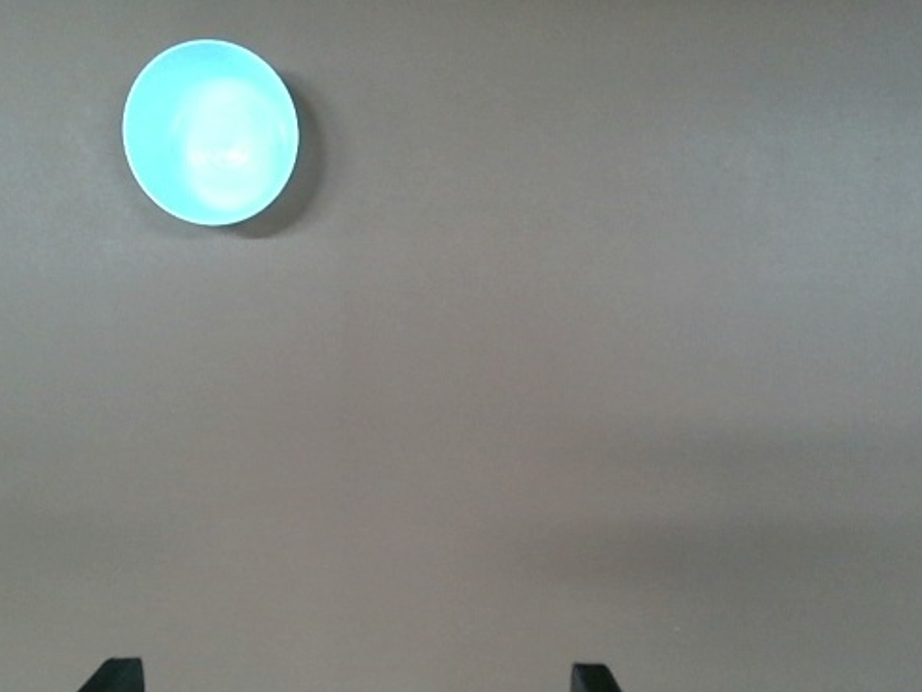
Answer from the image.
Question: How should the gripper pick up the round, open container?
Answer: Grip it gently by the rim and lift it straight up, keeping it level.

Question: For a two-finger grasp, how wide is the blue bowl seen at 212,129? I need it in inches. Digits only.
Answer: 4.8

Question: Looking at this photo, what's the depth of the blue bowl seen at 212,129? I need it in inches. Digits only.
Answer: 20.6

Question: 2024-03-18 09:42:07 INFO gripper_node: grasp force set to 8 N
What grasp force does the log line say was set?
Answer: The grasp force was set to 8 N.

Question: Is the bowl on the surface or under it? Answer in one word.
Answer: On

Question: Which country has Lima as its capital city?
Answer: Lima is the capital city of Peru.

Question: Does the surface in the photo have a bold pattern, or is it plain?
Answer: The surface is plain, with no bold pattern on it.

